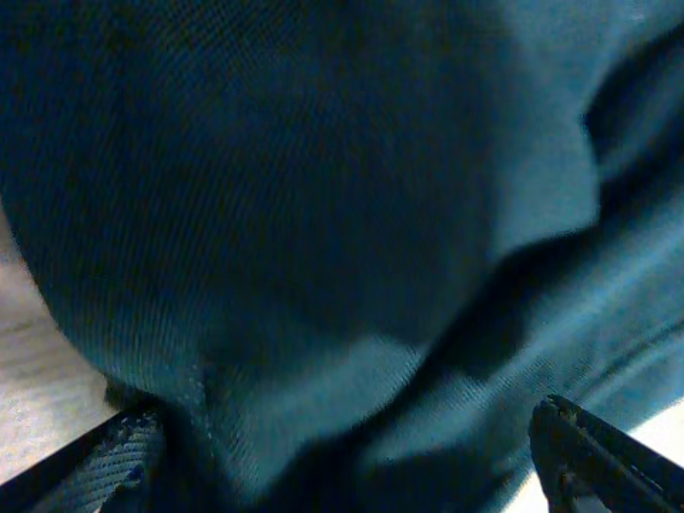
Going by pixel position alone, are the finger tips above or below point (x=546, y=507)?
In the image, the finger tips are above point (x=546, y=507).
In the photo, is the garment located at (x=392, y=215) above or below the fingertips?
In the photo, the garment located at (x=392, y=215) is above the fingertips.
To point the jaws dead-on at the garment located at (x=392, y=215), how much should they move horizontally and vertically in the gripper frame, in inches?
It's 0.4 inches to the right and 1.3 inches up in the gripper's frame.
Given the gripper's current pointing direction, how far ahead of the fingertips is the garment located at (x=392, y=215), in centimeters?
3.4 centimeters along the approach axis.
